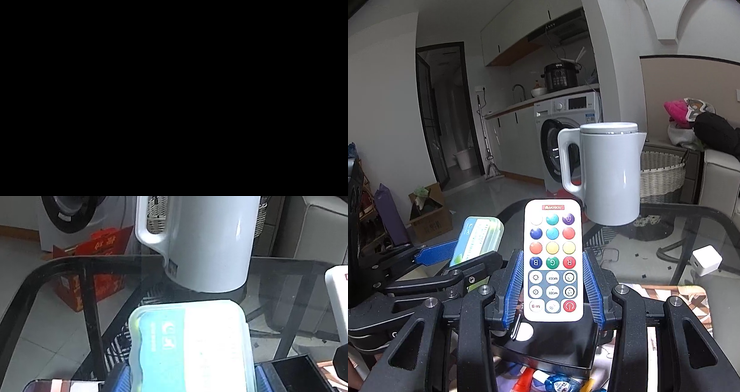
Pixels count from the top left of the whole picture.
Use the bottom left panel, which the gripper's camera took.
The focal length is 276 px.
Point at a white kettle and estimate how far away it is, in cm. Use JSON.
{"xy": [203, 214], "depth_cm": 37.6}
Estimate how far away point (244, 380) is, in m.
0.110
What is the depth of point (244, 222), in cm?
39.5
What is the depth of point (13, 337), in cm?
30.7
